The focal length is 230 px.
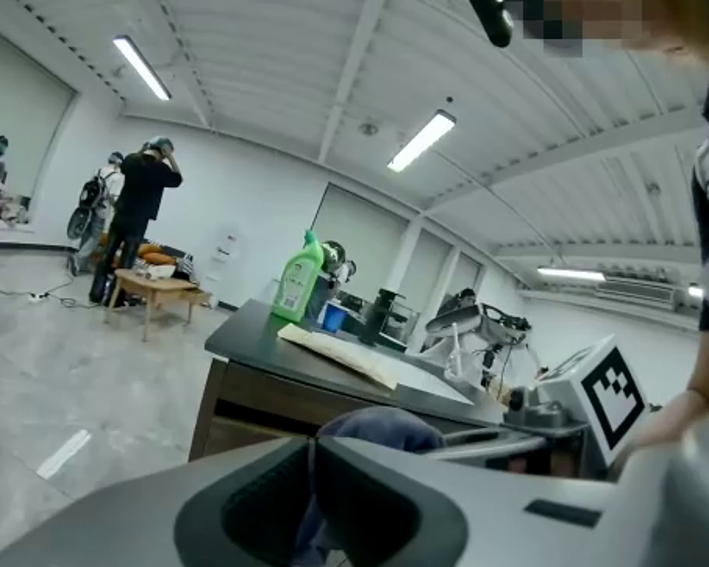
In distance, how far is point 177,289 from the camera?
65.84 inches

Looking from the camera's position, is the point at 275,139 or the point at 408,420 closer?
the point at 408,420

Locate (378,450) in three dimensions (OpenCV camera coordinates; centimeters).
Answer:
(1.3, 6.9, 8.5)

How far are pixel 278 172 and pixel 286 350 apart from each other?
155.73 inches

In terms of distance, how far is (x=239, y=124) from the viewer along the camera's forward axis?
3230 mm

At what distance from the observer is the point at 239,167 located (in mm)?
3407

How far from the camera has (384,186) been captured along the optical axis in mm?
3933

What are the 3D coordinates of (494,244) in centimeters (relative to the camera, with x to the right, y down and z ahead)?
(273.1, -81.2, 452.7)

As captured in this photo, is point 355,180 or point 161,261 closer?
point 161,261

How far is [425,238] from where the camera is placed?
4.493m

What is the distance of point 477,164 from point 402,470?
3.409 metres

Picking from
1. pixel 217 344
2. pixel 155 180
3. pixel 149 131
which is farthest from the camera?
pixel 149 131

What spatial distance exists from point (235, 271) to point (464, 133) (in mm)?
3489

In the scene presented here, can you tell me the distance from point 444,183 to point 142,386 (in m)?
4.091

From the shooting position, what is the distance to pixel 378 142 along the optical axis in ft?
9.960

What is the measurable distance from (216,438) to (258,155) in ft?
13.847

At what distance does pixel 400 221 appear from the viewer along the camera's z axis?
4.360 meters

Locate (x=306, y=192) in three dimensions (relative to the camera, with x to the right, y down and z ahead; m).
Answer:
(-0.733, -1.500, 3.785)

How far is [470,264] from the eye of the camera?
4760mm

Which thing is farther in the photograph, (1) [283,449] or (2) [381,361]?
(2) [381,361]

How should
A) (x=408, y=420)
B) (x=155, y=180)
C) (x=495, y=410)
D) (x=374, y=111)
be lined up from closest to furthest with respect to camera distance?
(x=408, y=420), (x=495, y=410), (x=155, y=180), (x=374, y=111)

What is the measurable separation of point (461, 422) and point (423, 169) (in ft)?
11.650

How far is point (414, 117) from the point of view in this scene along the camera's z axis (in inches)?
93.92
